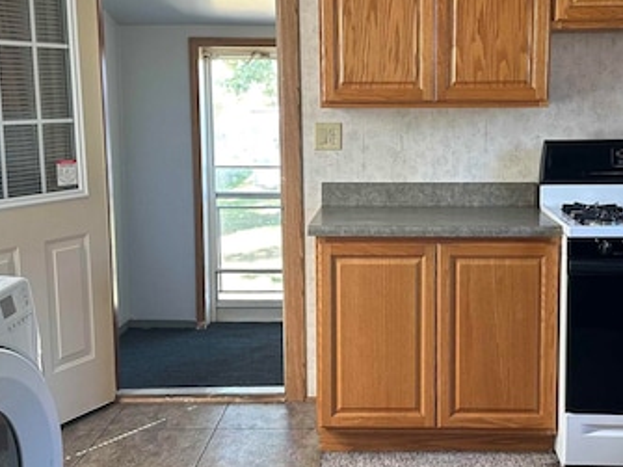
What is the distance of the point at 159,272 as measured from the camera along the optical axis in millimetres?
5263

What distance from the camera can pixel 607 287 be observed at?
2591 mm

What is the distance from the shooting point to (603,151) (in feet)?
10.2

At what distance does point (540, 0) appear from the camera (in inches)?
111

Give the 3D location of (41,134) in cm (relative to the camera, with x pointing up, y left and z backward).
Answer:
(39, 105, -312)

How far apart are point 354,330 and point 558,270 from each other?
773mm

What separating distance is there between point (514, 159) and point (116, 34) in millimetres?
2936

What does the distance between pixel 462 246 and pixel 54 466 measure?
5.24 feet

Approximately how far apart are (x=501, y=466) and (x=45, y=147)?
84.4 inches

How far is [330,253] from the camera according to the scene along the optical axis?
2.80m

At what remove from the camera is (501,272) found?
2.75 m

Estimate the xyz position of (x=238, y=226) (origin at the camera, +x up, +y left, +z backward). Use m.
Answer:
(0.05, 0.50, -5.46)

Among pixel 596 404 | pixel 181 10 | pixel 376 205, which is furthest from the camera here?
pixel 181 10

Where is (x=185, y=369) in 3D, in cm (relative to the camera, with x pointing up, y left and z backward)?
(-75, 69, -437)

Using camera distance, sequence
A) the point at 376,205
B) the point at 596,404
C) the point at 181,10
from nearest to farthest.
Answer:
the point at 596,404 → the point at 376,205 → the point at 181,10

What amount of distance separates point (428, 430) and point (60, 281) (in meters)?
1.59

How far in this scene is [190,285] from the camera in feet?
17.2

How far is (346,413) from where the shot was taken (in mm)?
2903

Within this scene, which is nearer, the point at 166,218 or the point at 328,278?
the point at 328,278

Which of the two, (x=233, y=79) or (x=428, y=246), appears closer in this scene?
(x=428, y=246)

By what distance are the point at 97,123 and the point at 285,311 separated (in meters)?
1.12

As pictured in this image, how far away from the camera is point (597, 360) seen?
2.67 meters
